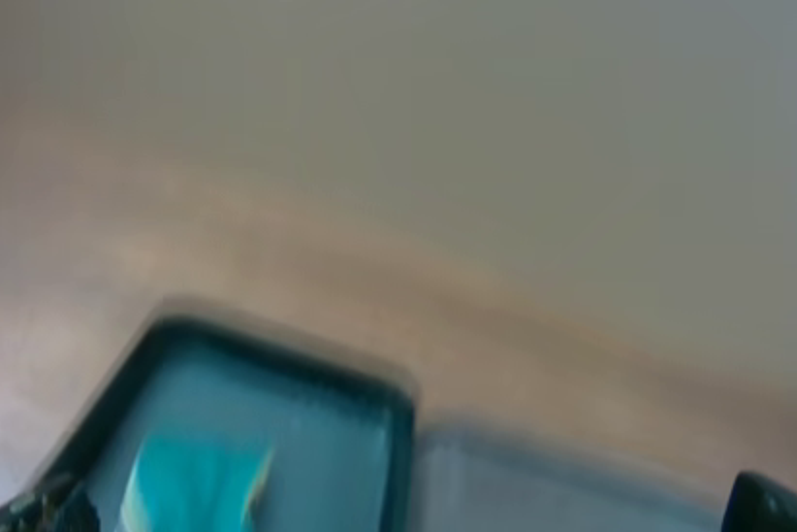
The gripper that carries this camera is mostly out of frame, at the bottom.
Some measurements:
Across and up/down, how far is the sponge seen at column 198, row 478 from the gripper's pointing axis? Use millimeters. Shift 115 mm to the left and 171 mm down.
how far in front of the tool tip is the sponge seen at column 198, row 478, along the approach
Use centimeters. Something like 18.7 cm.
